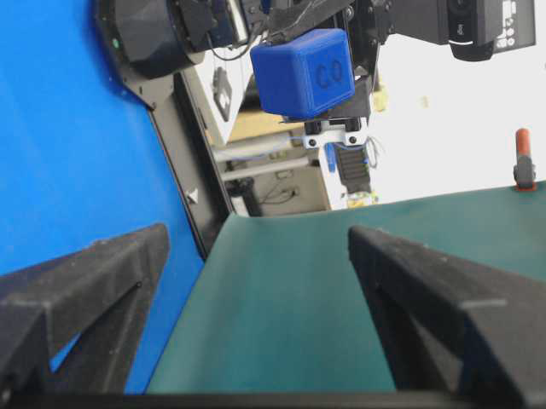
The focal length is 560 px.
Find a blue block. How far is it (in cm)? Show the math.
Pixel: (304, 76)
Edges: (258, 86), (351, 65)
Size in the image = sqrt((351 - 258)^2 + (86 - 65)^2) = 95 px
Physical size: about 5.4 cm
Distance = focal length * physical size / size in the image = 560 * 5.4 / 95 = 31.8 cm
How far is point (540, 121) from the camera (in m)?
2.33
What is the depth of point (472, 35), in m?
0.40
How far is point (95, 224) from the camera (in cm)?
60.2
